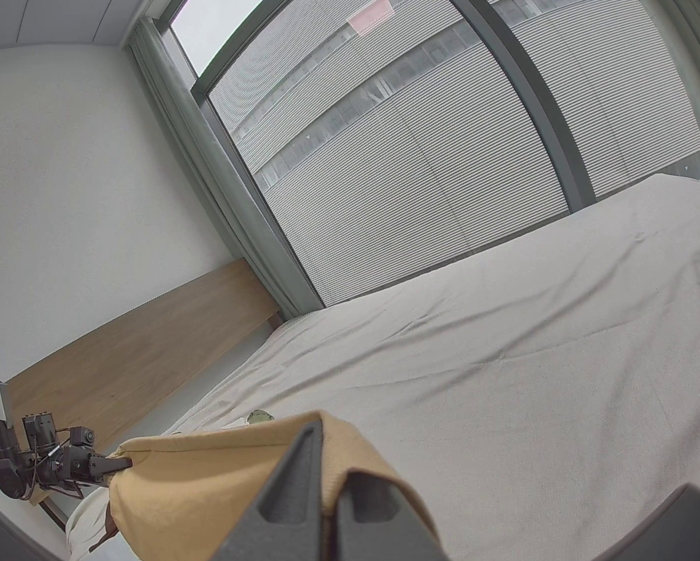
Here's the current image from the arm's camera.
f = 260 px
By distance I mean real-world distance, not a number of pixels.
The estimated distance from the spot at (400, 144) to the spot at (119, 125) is 63.7 inches.
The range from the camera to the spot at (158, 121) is 51.3 inches.
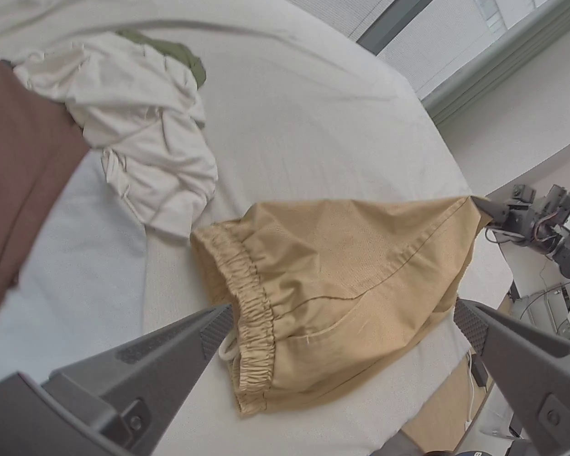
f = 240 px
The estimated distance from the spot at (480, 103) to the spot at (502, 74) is 12.5 inches.
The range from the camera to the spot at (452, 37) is 38.5 inches.
